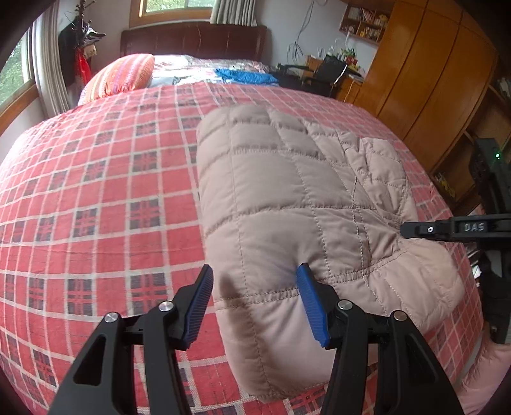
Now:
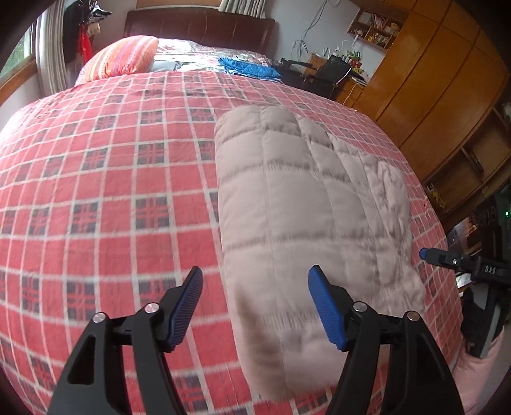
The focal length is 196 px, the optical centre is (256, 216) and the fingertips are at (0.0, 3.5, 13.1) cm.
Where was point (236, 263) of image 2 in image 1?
[210, 245]
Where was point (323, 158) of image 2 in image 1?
[292, 139]
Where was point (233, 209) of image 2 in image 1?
[207, 197]
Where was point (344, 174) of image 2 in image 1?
[317, 152]
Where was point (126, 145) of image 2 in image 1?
[123, 155]
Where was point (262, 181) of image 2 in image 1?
[228, 166]
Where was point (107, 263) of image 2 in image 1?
[103, 261]
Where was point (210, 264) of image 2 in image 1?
[198, 257]
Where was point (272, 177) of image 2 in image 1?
[237, 160]
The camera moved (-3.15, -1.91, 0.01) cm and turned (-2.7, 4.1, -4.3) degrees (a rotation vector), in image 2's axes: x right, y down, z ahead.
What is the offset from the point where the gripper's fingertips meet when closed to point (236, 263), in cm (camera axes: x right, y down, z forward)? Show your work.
In image 1: (210, 245)
Lens distortion: small
Corrected for the turn = (210, 245) rotated by (2.7, -4.1, 4.3) degrees = (193, 232)
Parallax in x = 193 − 236 = -43 px
Pixels from centre = 193 − 256 = -63 px
Depth = (focal length × move right − pixels from centre × move ahead) / parallax = (196 × (-3.15) − (-63) × 0.01) / (-43) = (-617.4 − (-0.63)) / (-43) = -616.77 / (-43) = 14.3 cm
Right of the camera = (x − centre x) × depth / focal length = (236 − 256) × 14.3 / 196 = -1.5 cm
Down from the camera = (y − centre y) × depth / focal length = (263 − 216) × 14.3 / 196 = 3.4 cm
From the fingertips = (right, down, depth) − fingertips = (-1.5, 3.4, 14.3) − (0.0, 3.5, 13.1) = (-1.5, -0.1, 1.2) cm
Between the fingers? maybe
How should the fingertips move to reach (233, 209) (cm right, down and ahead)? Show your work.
In image 1: (207, 197)
Lens distortion: small
Corrected for the turn = (207, 197) rotated by (2.7, -4.1, 4.3) degrees = (193, 183)
Parallax in x = 193 − 233 = -40 px
Pixels from centre = 193 − 256 = -63 px
Depth = (focal length × move right − pixels from centre × move ahead) / parallax = (196 × (-3.15) − (-63) × 0.01) / (-40) = (-617.4 − (-0.63)) / (-40) = -616.77 / (-40) = 15.4 cm
Right of the camera = (x − centre x) × depth / focal length = (233 − 256) × 15.4 / 196 = -1.8 cm
Down from the camera = (y − centre y) × depth / focal length = (209 − 216) × 15.4 / 196 = -0.5 cm
From the fingertips = (right, down, depth) − fingertips = (-1.8, -0.5, 15.4) − (0.0, 3.5, 13.1) = (-1.8, -4.0, 2.3) cm
Between the fingers? no
